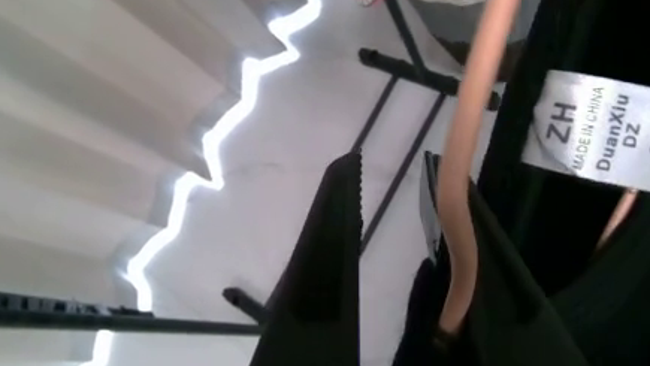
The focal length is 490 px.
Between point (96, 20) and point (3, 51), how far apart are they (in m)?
0.194

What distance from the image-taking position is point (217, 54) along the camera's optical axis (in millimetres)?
1362

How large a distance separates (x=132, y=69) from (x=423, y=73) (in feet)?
2.335

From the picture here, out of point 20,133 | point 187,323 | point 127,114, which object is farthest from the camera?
point 127,114

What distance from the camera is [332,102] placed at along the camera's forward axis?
4.412 feet

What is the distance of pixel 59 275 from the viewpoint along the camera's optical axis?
1.248m

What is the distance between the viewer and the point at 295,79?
1411 millimetres

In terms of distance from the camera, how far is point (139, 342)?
4.330 feet

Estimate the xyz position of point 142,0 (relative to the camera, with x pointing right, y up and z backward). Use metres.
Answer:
(-0.415, 0.417, -1.131)

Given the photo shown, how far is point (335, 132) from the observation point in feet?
4.320

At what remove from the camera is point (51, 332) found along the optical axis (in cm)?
127.1

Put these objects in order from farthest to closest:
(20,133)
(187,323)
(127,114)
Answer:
(127,114) → (20,133) → (187,323)

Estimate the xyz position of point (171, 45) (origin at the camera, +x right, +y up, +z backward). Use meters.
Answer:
(-0.383, 0.345, -1.238)

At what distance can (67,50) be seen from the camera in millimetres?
1061

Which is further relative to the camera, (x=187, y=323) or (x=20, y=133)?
(x=20, y=133)

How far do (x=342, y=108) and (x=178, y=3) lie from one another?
1.591 ft

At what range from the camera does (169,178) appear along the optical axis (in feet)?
4.651

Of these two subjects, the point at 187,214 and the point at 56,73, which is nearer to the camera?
the point at 56,73

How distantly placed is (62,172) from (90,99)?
18.4cm

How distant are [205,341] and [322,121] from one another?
0.653m

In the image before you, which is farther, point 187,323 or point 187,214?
point 187,214

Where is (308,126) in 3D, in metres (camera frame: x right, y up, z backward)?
(-0.043, 0.157, -1.354)

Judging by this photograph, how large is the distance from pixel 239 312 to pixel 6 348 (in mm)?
552
